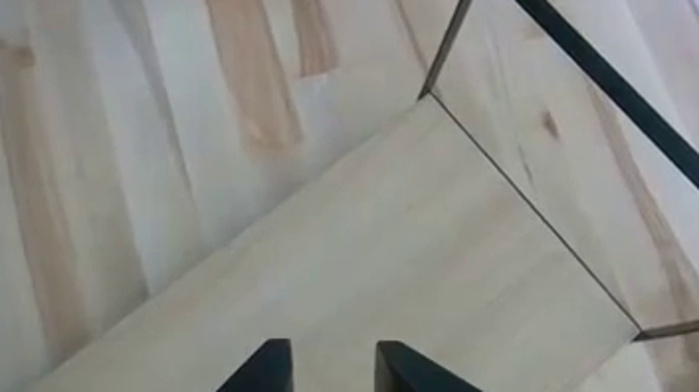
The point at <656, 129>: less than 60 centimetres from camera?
Yes
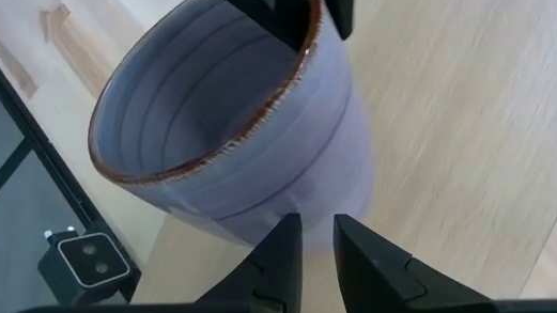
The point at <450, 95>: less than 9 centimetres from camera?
No
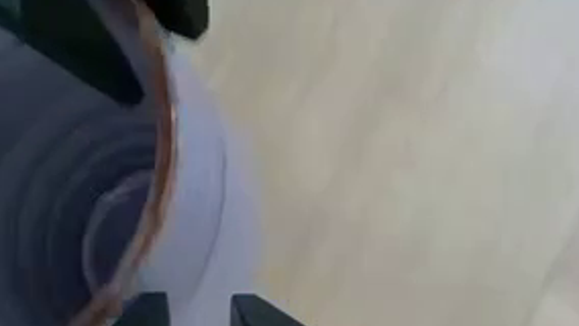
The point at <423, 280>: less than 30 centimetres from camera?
Yes
